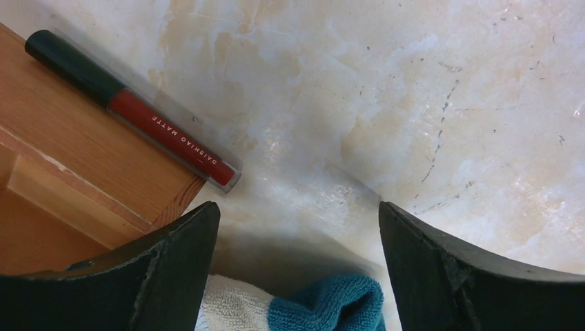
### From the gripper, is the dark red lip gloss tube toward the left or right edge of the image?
left

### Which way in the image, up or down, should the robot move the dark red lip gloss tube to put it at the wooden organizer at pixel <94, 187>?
down

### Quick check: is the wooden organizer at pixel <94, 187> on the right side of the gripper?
no

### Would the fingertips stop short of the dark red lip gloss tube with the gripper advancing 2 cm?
yes

